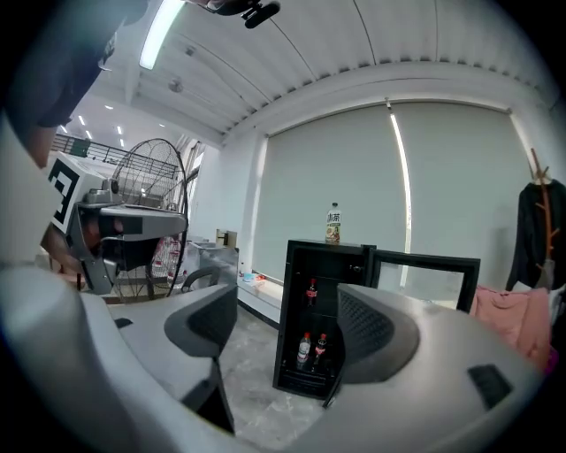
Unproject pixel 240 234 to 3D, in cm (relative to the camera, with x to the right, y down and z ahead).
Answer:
(-64.2, 19.7, 188.1)

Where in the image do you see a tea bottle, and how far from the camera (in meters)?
(332, 223), 0.760 meters

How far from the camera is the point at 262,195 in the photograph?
6.818ft

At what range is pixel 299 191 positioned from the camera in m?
1.717

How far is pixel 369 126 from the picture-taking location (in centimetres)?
126.4

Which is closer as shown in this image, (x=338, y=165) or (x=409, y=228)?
(x=409, y=228)

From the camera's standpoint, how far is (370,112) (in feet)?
4.096

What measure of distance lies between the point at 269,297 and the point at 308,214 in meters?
1.085

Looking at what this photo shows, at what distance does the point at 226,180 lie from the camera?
230.8 centimetres

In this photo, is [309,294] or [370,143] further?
[370,143]

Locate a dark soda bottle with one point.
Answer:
(319, 349)

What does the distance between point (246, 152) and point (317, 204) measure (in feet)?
5.000

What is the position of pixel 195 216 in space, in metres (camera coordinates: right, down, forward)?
(-2.300, -0.129, 3.027)

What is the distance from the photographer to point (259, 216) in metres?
2.058

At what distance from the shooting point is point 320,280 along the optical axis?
0.737m

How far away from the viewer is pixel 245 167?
6.672 feet

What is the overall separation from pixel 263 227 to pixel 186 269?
1345 millimetres

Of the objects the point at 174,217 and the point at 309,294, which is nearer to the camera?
the point at 174,217

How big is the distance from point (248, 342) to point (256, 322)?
36.1 cm
